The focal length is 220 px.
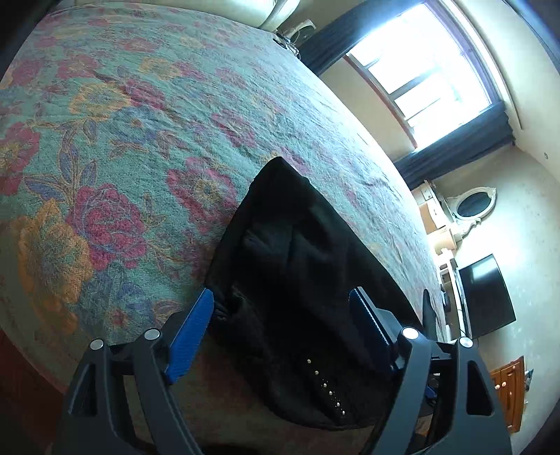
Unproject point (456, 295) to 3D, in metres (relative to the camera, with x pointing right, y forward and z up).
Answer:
(1.716, 1.503, -0.601)

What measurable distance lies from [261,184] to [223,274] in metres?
0.100

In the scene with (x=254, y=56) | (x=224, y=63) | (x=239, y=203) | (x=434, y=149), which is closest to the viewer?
(x=239, y=203)

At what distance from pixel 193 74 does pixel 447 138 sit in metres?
3.431

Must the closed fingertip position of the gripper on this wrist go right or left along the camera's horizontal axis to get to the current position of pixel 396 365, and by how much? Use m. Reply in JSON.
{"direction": "right", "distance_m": 0.043}

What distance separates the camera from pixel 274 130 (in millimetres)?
343

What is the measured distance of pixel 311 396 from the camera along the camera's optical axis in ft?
0.505

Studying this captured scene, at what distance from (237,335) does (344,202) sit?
1.100 ft

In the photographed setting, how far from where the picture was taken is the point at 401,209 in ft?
2.889

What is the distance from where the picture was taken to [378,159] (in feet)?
3.349

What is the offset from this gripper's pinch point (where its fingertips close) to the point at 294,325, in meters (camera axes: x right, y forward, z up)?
(0.013, 0.049, -0.047)

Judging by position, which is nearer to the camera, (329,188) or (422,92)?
(329,188)

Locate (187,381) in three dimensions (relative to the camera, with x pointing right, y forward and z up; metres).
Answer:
(-0.062, 0.108, -0.099)

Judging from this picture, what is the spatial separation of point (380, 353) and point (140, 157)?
214mm

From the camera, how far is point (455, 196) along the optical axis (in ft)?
8.220

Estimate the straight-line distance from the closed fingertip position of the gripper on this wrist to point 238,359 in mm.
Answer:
69

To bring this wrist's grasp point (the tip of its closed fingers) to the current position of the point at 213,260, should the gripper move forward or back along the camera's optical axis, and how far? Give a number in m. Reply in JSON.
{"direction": "forward", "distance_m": 0.027}

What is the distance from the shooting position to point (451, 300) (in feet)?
5.262

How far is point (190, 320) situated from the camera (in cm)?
8.4

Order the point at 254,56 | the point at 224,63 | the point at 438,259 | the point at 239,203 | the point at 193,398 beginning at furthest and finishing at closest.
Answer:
the point at 438,259, the point at 254,56, the point at 224,63, the point at 239,203, the point at 193,398

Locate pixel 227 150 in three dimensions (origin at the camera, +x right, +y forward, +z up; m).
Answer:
(-0.063, 0.236, 0.099)

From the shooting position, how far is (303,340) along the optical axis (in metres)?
0.178

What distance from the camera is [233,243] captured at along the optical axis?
173 millimetres

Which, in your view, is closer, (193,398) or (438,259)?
(193,398)

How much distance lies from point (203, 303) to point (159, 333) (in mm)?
33

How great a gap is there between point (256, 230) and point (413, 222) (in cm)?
108.0
